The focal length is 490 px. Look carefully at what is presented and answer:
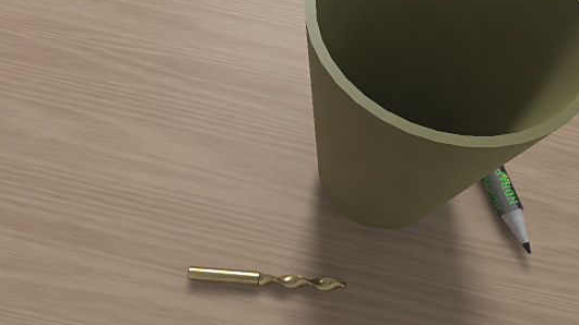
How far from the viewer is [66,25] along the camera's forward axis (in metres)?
0.254

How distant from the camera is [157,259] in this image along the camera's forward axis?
8.01 inches

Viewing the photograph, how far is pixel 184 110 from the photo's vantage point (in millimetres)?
234

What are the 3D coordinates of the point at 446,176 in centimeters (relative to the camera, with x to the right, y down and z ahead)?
(4.5, 0.4, 13.7)

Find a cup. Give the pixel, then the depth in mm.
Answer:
(439, 75), 200 mm

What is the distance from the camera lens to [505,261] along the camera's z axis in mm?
207

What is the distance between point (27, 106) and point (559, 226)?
0.249 m

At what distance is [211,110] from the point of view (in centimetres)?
23.5

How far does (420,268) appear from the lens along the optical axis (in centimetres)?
20.5

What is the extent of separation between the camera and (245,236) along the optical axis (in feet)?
0.685

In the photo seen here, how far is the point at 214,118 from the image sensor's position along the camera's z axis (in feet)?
0.765

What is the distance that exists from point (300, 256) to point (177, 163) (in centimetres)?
7.0

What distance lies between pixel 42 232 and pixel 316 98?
133mm

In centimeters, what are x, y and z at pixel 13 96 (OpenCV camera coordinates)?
(-12.8, -3.1, 23.5)

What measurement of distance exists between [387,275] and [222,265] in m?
0.069
